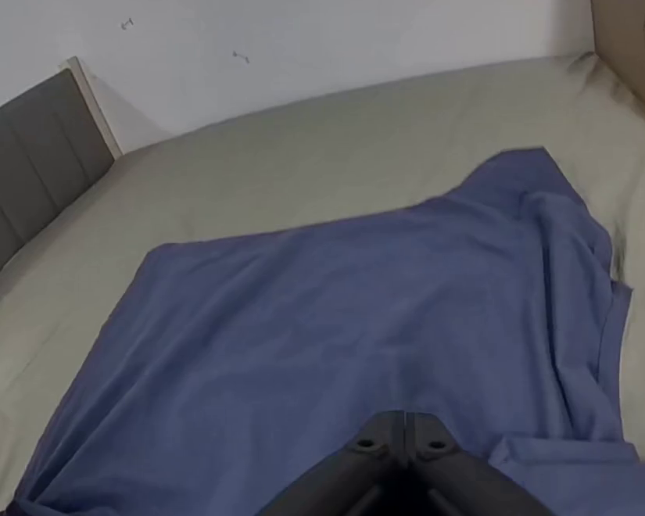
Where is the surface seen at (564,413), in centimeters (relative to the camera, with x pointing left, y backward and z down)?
(-16.7, -27.2, 11.5)

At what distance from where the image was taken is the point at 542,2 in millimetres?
860

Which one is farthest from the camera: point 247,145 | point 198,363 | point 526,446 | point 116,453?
point 247,145

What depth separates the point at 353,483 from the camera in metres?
0.079

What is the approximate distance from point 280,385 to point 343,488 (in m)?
0.329

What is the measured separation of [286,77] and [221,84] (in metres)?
0.207

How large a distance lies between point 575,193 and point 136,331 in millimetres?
565

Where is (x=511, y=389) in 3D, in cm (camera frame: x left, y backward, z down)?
(-13.9, -30.4, 10.1)

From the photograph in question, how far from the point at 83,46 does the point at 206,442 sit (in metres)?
1.408

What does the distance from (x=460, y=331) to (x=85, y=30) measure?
4.817 feet

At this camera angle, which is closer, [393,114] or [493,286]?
[493,286]

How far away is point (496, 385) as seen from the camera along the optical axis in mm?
312

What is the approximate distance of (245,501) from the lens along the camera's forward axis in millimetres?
307

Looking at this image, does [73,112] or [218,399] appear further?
[73,112]

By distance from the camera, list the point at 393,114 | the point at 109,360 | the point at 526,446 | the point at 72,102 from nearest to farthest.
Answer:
the point at 526,446, the point at 109,360, the point at 393,114, the point at 72,102

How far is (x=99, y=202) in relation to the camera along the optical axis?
42.64 inches

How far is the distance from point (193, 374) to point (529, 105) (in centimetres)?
70.0

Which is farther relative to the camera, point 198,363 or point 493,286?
point 198,363

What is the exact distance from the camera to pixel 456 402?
313 millimetres

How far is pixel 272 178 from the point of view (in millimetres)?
791

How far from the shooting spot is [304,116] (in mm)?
1040

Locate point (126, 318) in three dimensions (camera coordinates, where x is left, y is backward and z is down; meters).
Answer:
(0.274, -0.584, 0.085)

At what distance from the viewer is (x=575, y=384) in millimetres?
281
